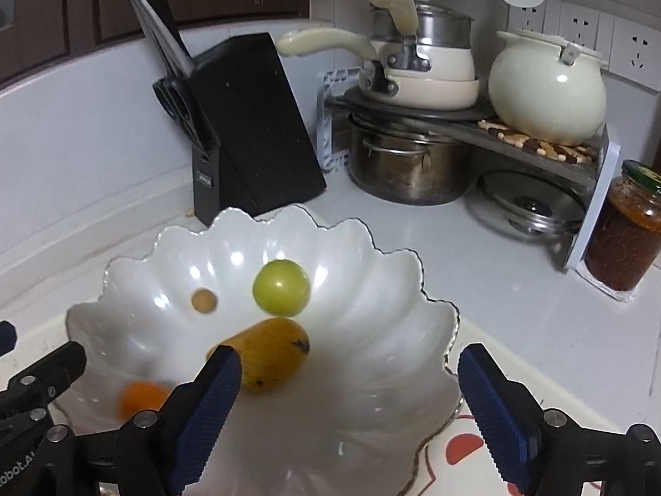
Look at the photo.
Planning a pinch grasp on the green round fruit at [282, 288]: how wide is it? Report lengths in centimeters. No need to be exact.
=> I'd estimate 5 cm.
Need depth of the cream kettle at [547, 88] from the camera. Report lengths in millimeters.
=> Roughly 300 mm.
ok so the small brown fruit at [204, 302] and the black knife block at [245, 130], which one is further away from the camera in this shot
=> The black knife block is deeper.
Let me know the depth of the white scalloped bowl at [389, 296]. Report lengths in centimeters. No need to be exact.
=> It's roughly 27 cm from the lens.
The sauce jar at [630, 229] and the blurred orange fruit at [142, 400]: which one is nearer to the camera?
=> The nearer one is the blurred orange fruit.
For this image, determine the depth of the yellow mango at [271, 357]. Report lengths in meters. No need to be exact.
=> Approximately 0.22 m.
